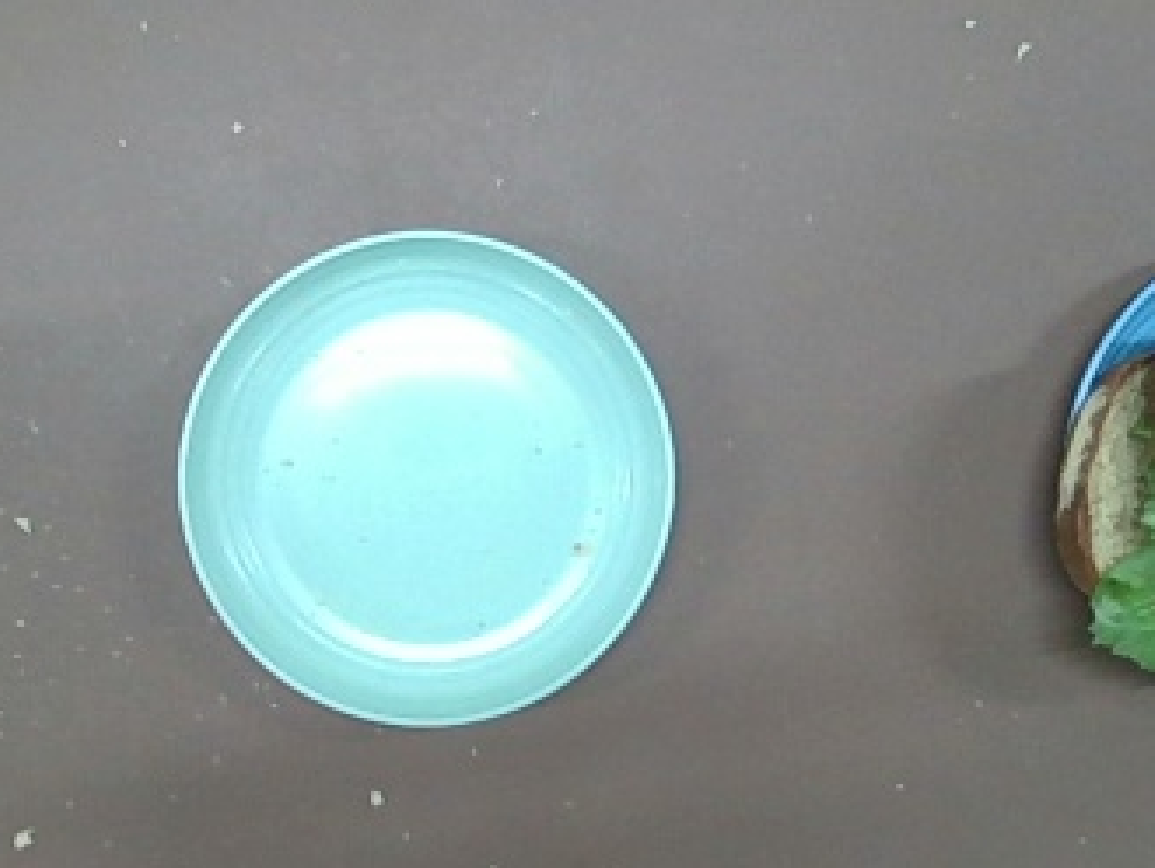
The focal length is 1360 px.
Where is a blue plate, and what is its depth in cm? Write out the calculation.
Pixel: (425, 435)
Edge pixels: (180, 477), (673, 477)
Size in pixels = 673 - 180 = 493 px
True size ≈ 19.8 cm
Depth = focal length * true size / size in pixels = 1360 * 19.8 / 493 = 54.6 cm
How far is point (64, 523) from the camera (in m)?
0.565
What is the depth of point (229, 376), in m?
0.545
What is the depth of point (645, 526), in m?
0.549
